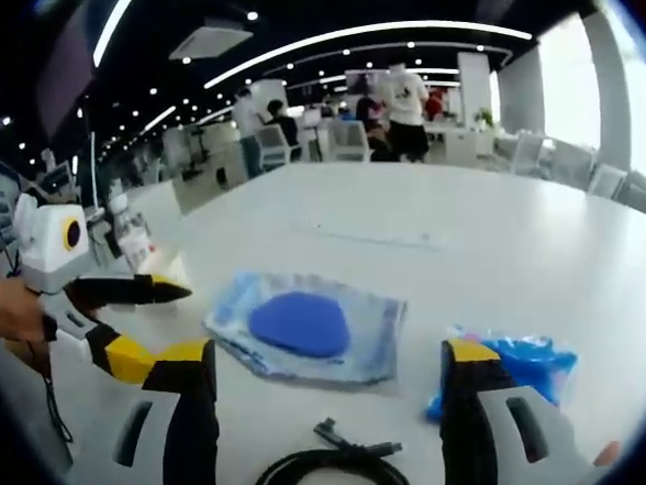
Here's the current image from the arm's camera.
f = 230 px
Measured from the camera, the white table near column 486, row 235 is 0.34 metres away.
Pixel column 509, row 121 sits 3.31 metres from the camera.
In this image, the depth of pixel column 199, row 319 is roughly 0.26 metres.
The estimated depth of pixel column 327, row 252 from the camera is 0.37 metres.
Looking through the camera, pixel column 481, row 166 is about 2.20 metres away.
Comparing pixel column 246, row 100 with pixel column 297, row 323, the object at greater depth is pixel column 246, row 100.
